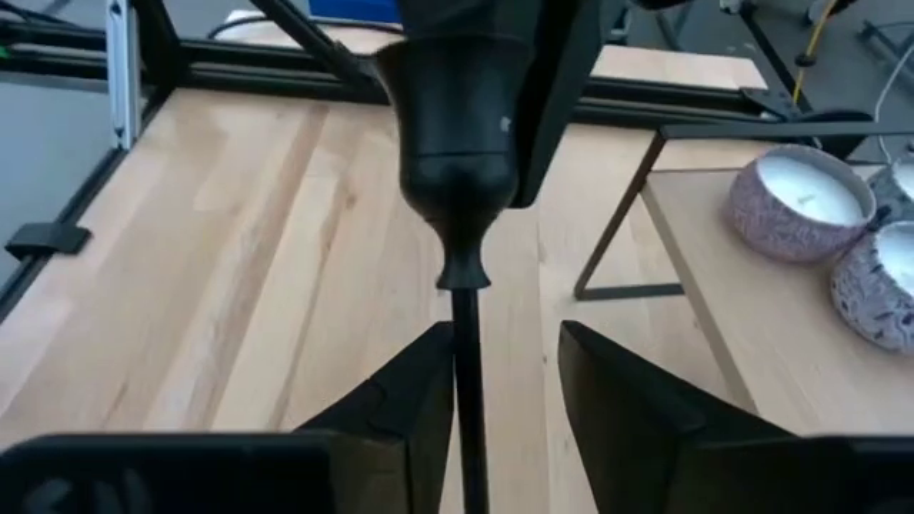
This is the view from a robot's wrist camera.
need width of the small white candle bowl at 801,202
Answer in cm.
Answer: About 5.8 cm
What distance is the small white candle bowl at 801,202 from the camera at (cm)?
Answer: About 22.8 cm
